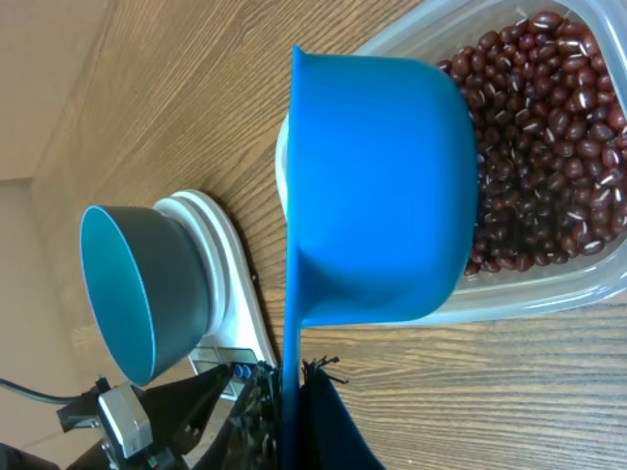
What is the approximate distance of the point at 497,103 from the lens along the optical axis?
6.54 inches

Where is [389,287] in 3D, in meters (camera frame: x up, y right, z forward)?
(-0.012, 0.017, 0.094)

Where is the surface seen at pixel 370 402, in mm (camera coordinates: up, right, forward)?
(-124, 42, 314)

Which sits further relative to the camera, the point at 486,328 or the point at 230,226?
the point at 230,226

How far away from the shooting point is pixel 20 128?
0.735 metres

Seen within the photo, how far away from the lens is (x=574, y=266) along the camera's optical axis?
0.151 meters

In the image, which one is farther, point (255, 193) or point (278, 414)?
point (255, 193)

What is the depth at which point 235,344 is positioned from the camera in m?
0.395

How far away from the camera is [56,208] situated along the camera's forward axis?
879 millimetres

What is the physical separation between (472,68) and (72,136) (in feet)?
2.379

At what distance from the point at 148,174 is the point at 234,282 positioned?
22.5cm

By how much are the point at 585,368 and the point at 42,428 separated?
114.6 cm

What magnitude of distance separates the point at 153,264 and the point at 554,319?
0.878 feet

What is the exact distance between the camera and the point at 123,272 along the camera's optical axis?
44.3 centimetres

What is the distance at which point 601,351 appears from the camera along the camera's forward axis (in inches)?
7.81

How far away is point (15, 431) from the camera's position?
92.3 centimetres

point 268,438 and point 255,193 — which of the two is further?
point 255,193
